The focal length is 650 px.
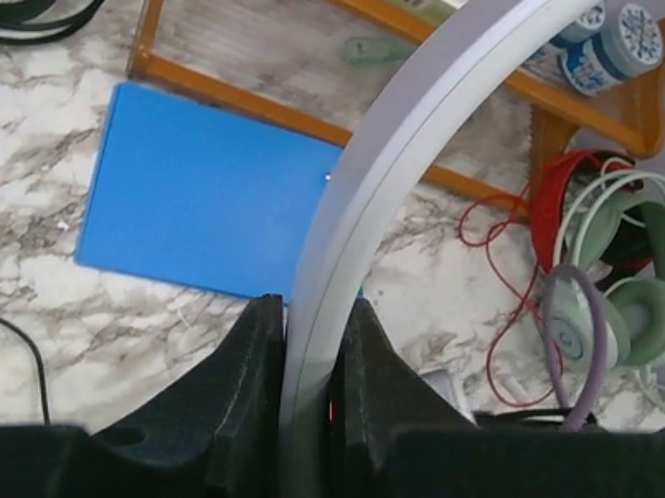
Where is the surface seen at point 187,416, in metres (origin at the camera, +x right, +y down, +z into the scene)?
(-0.018, 0.021, 0.081)

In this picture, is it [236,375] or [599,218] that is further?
[599,218]

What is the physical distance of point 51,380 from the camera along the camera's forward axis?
0.48m

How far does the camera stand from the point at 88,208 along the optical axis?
1.693 feet

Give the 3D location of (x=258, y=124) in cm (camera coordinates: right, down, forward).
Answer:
(-6.8, -11.5, 59.4)

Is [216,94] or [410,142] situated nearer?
[410,142]

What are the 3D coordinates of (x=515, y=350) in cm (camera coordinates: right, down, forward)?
(20.4, 11.2, 71.9)

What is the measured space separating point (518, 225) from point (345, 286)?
0.70 metres

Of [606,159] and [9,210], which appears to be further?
[606,159]

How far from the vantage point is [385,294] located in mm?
646

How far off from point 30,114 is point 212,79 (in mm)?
151

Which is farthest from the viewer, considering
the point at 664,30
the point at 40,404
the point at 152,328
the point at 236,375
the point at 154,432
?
the point at 664,30

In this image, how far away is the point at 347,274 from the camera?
0.10m

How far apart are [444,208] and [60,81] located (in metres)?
0.40

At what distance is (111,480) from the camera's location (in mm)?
45

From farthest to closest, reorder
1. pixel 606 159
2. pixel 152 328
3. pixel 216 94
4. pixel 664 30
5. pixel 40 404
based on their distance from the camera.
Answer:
pixel 606 159, pixel 664 30, pixel 216 94, pixel 152 328, pixel 40 404

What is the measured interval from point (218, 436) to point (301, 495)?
4.3cm

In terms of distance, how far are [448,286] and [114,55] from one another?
0.40 m

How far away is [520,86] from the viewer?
1.865ft

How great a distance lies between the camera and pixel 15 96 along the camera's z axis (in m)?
0.51

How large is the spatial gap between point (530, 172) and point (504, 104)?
3.53 inches

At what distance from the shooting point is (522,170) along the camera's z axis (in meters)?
0.78

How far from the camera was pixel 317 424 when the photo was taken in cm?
10.6
